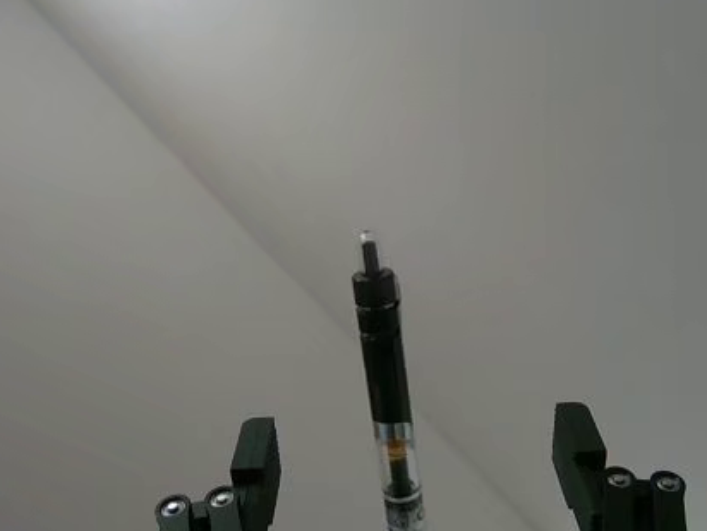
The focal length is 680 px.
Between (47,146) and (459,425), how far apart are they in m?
0.659

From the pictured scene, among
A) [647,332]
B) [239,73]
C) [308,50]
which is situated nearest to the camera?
[647,332]

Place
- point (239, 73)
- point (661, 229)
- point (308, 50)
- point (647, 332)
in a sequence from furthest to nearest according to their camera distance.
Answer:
point (239, 73) → point (308, 50) → point (647, 332) → point (661, 229)

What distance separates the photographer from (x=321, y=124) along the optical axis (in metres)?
0.586

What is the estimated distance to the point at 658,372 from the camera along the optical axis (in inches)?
18.15

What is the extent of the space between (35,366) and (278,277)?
1.051 ft

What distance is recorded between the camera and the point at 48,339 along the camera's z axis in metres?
0.848

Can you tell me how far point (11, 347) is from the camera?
832 mm

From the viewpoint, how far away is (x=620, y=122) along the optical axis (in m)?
0.333

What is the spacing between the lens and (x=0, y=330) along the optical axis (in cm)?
83.5

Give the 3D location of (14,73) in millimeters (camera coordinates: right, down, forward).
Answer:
(-465, -265, 943)

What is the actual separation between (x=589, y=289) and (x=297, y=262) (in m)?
0.500

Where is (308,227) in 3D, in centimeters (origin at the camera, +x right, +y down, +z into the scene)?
(-5.1, -4.4, 77.8)

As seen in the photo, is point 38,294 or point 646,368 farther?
point 38,294

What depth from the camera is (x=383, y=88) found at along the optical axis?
47.5cm

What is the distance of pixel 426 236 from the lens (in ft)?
1.894

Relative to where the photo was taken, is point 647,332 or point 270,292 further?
point 270,292

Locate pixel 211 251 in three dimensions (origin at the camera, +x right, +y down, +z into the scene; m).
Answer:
(-0.193, -0.020, 0.946)

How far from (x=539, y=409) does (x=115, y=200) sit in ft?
2.017

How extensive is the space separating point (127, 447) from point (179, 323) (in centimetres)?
16.2

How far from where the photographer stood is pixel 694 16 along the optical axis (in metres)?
0.266

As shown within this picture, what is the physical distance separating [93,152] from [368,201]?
0.501 meters

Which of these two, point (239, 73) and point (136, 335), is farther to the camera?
point (136, 335)
